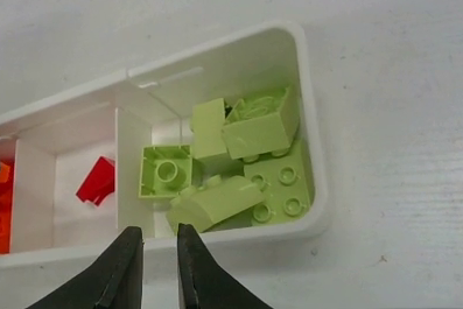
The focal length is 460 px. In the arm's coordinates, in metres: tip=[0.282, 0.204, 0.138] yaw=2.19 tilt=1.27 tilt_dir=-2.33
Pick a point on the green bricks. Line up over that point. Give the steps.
Green bricks: at (234, 159)
Going straight down, the gripper lands at: (283, 273)
Offset right in the image ≈ -0.009 m
Offset up in the image ≈ 0.054 m
Image right, in the arm's axes = (cos(yaw), sin(yaw)) = (cos(2.19), sin(2.19)) = (-0.580, 0.814)
Image up, in the arm's axes = (-sin(yaw), cos(yaw)) = (-0.814, -0.580)
Move = offset right × image right + offset up × image up = -0.009 × (-0.580, 0.814) + 0.054 × (-0.814, -0.580) = (-0.039, -0.039) m
New position = tip + move = (0.282, 0.204) + (-0.039, -0.039) = (0.243, 0.165) m
Distance to move = √((-0.039)² + (-0.039)²) = 0.055 m
Already lined up (within 0.02 m)? 0.055 ≥ 0.02, so no
